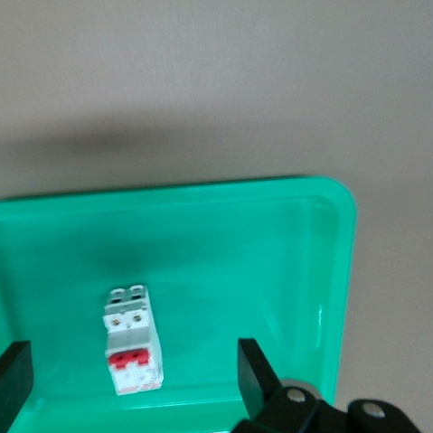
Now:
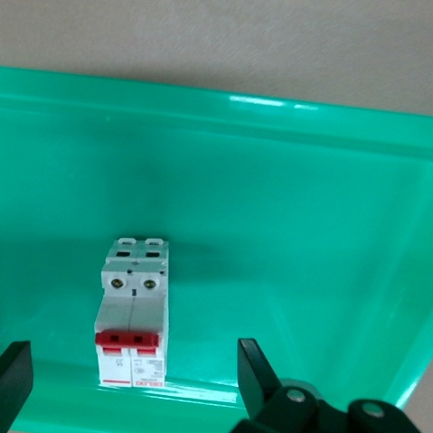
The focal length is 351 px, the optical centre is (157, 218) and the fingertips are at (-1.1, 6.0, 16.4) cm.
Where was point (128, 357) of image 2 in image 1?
[131, 370]
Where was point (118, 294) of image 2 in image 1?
[117, 329]
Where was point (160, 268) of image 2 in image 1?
[142, 306]
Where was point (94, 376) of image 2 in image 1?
[113, 397]
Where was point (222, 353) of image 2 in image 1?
[206, 358]
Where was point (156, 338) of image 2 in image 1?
[147, 352]
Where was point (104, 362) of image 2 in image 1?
[116, 378]
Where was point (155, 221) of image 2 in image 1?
[136, 274]
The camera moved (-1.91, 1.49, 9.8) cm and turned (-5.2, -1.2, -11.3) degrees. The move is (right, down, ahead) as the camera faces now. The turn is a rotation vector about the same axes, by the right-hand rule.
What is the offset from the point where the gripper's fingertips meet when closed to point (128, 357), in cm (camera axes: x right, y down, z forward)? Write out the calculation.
In image 1: (131, 370)
Lens distortion: small
With the camera's turn undone = (131, 370) rotated by (5.2, 1.2, 11.3) degrees = (114, 326)
Parallax in y = 326 − 357 = -31 px
Pixels from centre = 326 − 218 = 108 px
Depth = (focal length × move down − pixels from centre × move ahead) / parallax = (351 × 1.49 − 108 × 9.8) / (-31) = (522.99 − 1058.4) / (-31) = -535.41 / (-31) = 17.3 cm
Right of the camera = (x − centre x) × depth / focal length = (128 − 157) × 17.3 / 351 = -1.4 cm
Down from the camera = (y − centre y) × depth / focal length = (357 − 218) × 17.3 / 351 = 6.9 cm
From the fingertips = (right, down, depth) − fingertips = (-1.4, 6.9, 17.3) − (-1.1, 6.0, 16.4) = (-0.3, 0.9, 0.9) cm
Would closing now pinch that exact spot? maybe
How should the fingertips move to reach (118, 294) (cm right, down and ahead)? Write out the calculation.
In image 1: (117, 329)
Lens distortion: small
With the camera's turn undone = (117, 329) rotated by (5.2, 1.2, 11.3) degrees = (108, 286)
Parallax in x = 108 − 118 = -10 px
Pixels from centre = 108 − 157 = -49 px
Depth = (focal length × move right − pixels from centre × move ahead) / parallax = (351 × (-1.91) − (-49) × 9.8) / (-10) = (-670.41 − (-480.2)) / (-10) = -190.21 / (-10) = 19.0 cm
Right of the camera = (x − centre x) × depth / focal length = (118 − 157) × 19.0 / 351 = -2.1 cm
Down from the camera = (y − centre y) × depth / focal length = (294 − 218) × 19.0 / 351 = 4.1 cm
From the fingertips = (right, down, depth) − fingertips = (-2.1, 4.1, 19.0) − (-1.1, 6.0, 16.4) = (-1.0, -1.9, 2.6) cm
Would closing now pinch that exact spot? no
